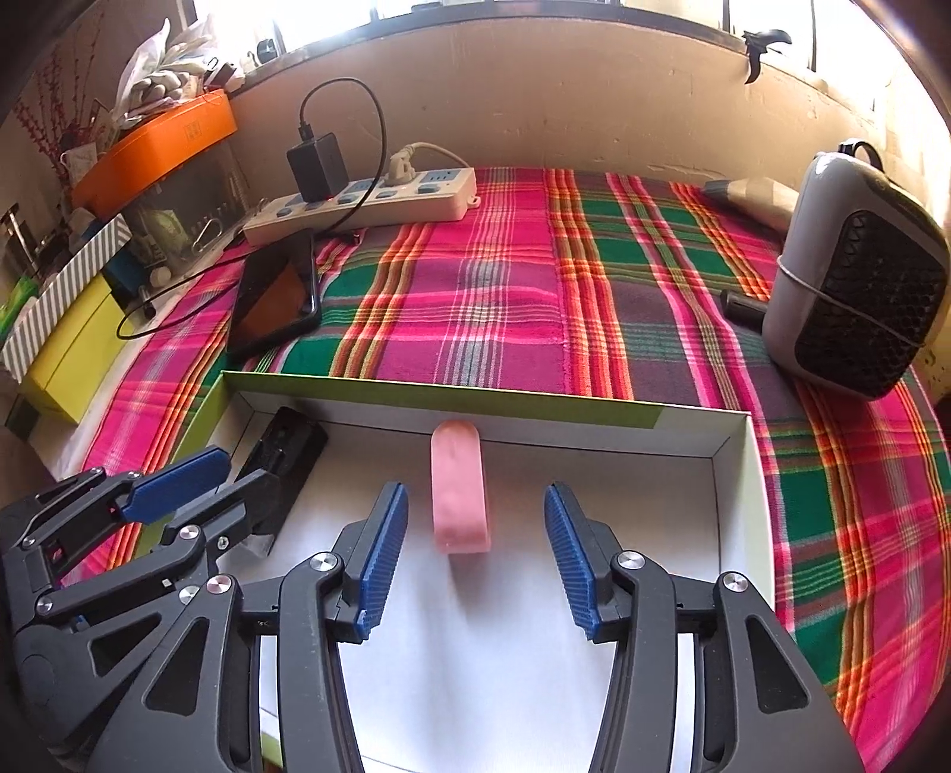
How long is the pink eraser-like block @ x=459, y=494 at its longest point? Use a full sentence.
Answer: From one end to the other, the pink eraser-like block @ x=459, y=494 is roughly 4.8 centimeters.
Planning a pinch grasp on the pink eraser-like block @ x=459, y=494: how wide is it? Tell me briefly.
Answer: The pink eraser-like block @ x=459, y=494 measures 1.8 centimeters across.
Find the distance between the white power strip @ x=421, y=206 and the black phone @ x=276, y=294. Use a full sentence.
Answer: The distance from the white power strip @ x=421, y=206 to the black phone @ x=276, y=294 is 14.1 centimeters.
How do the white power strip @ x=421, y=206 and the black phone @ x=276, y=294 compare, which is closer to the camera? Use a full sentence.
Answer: Of the white power strip @ x=421, y=206 and the black phone @ x=276, y=294, nearest the camera position is the black phone.
